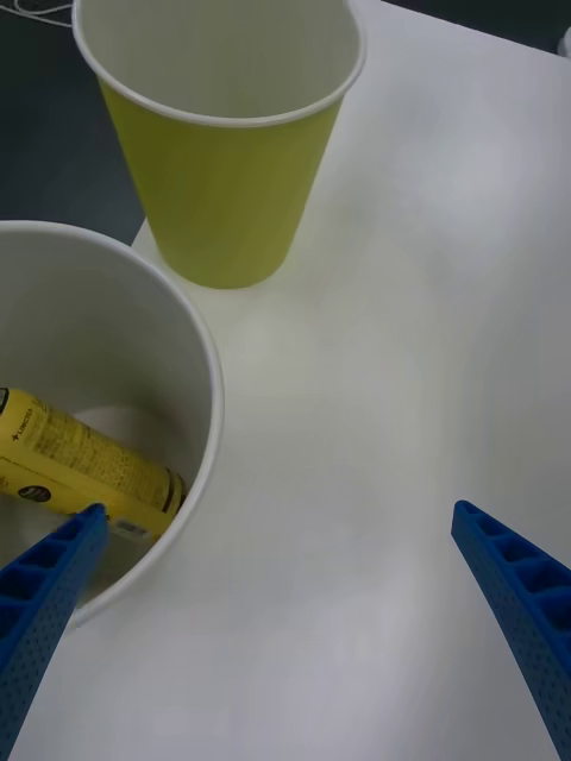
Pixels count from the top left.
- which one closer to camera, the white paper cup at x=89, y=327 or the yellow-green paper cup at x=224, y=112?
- The white paper cup.
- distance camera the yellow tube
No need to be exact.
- 12 in.
